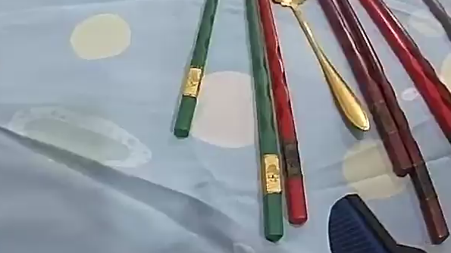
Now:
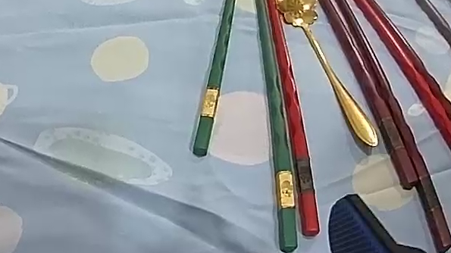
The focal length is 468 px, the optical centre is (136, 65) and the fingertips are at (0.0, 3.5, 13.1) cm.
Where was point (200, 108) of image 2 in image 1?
[182, 88]
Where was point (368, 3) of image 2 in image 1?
out of view
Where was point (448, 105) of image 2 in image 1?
[443, 90]
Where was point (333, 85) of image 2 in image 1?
[323, 67]
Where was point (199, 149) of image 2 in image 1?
[181, 130]
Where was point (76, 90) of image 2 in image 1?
[54, 69]
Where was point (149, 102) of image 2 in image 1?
[130, 82]
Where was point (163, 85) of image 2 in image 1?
[144, 64]
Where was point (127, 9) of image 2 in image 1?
out of view
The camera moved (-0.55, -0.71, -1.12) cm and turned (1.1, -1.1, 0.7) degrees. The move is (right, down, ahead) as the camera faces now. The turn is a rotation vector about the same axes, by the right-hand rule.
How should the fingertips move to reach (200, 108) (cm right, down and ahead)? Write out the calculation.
Match in image 1: (182, 88)
Lens distortion: small
With the camera's turn undone = (182, 88) rotated by (-1.1, 1.1, -0.7) degrees = (191, 96)
Parallax in y = 96 - 108 = -12 px
Pixels from centre = 96 - 65 = 31 px
Depth = (focal length * move down - pixels from centre * move ahead) / parallax = (468 * (-0.71) - 31 * (-1.12)) / (-12) = (-332.28 - (-34.72)) / (-12) = -297.56 / (-12) = 24.8 cm
Right of the camera = (x - centre x) * depth / focal length = (200 - 136) * 24.8 / 468 = 3.4 cm
Down from the camera = (y - centre y) * depth / focal length = (108 - 65) * 24.8 / 468 = 2.3 cm
Offset = (right, down, depth) - fingertips = (3.4, 2.3, 24.8) - (0.0, 3.5, 13.1) = (3.4, -1.2, 11.7) cm
Between the fingers? no
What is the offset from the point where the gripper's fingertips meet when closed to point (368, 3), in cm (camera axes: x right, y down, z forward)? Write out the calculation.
Match in image 1: out of view, so can't triangulate
Depth ~ 28.0 cm
Right of the camera ~ 15.3 cm
Down from the camera ~ -4.1 cm
Offset = (right, down, depth) - fingertips = (15.3, -4.1, 28.0) - (0.0, 3.5, 13.1) = (15.3, -7.6, 14.9) cm
Between the fingers? no
